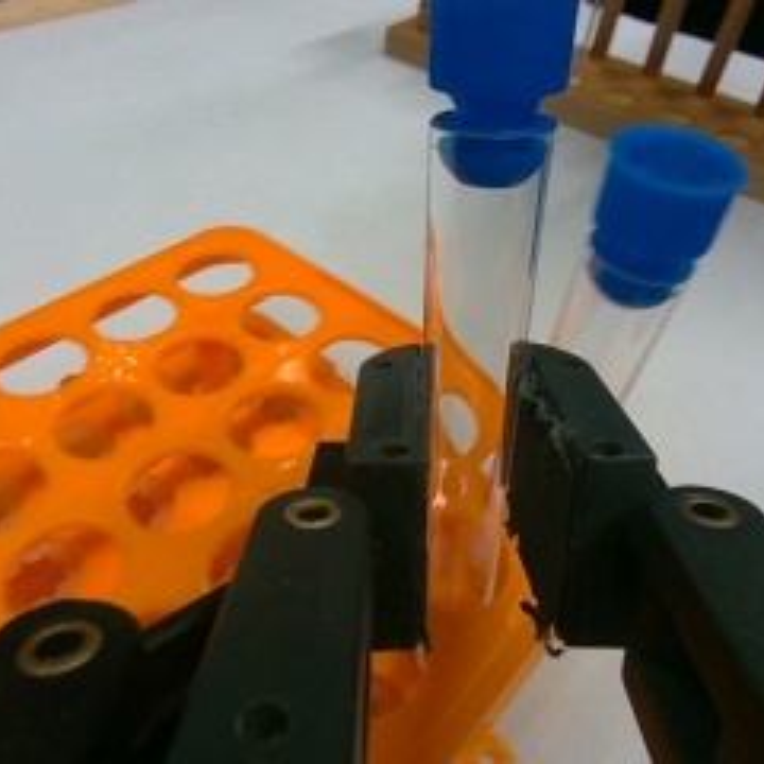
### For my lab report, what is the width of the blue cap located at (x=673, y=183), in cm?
Around 1.4 centimetres, I'd say.

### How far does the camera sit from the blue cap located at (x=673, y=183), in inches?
Estimated at 3.3 inches.

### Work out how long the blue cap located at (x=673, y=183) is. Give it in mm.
23 millimetres or so.

